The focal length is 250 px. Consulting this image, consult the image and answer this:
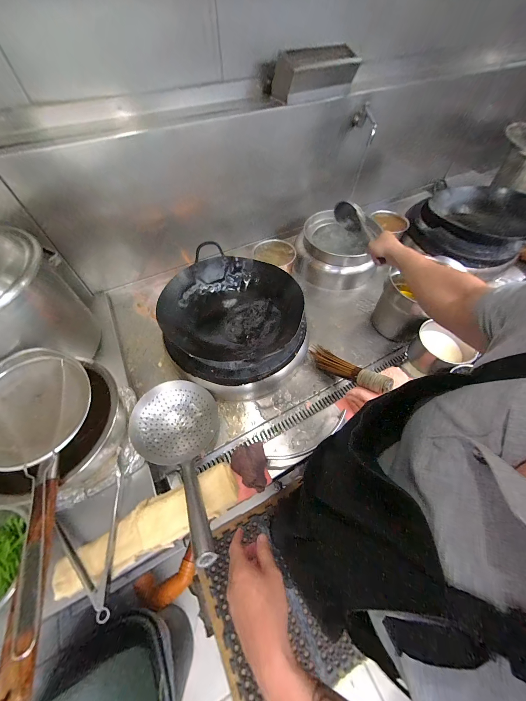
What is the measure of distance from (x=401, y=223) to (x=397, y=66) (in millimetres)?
554

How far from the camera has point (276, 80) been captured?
0.785 m

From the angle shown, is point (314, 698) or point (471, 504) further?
point (314, 698)

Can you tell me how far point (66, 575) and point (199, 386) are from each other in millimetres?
464

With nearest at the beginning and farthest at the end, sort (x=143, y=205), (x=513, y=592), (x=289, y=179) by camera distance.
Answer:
(x=513, y=592) < (x=143, y=205) < (x=289, y=179)

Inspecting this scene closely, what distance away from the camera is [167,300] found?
0.760m

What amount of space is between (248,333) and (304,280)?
16.70 inches

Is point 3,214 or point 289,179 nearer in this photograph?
point 3,214

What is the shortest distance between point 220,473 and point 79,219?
872 mm

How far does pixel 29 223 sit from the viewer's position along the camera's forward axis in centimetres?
71.0

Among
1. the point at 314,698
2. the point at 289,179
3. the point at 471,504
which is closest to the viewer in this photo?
the point at 471,504

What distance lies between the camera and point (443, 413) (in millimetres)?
253

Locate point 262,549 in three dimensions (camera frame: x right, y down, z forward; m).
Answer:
(0.000, 0.301, 0.377)

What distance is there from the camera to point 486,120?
1345 millimetres

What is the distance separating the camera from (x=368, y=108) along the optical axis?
2.992ft

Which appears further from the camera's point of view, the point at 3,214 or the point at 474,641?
the point at 3,214

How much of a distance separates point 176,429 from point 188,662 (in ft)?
2.978

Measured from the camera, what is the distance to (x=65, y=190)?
71.8 centimetres

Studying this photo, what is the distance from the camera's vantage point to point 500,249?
3.133 feet

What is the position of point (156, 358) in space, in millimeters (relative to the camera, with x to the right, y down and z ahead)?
(-367, 26, 861)

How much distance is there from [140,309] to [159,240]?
0.281 m

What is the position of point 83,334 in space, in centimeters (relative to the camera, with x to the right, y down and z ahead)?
(-56.4, -4.9, 78.4)

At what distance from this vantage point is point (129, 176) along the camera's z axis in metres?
0.780
